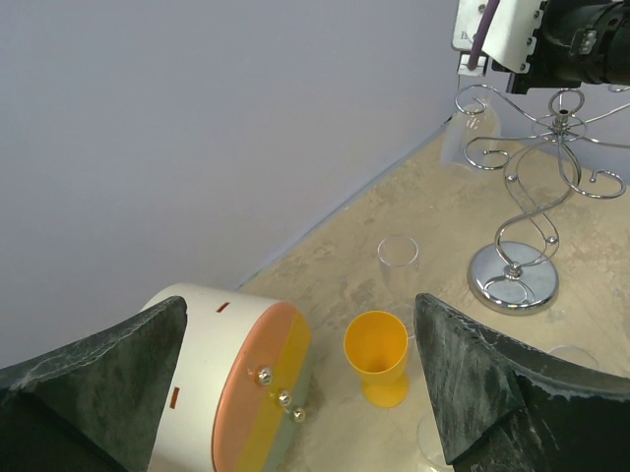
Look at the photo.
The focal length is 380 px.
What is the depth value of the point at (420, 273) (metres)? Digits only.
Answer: 0.730
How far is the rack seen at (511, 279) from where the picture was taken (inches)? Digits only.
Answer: 26.1
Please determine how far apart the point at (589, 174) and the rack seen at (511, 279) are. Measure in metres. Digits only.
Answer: 0.343
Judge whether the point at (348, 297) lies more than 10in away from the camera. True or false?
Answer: true
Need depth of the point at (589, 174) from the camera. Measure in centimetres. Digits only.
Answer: 80.0
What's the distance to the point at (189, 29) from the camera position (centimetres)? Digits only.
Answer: 51.4
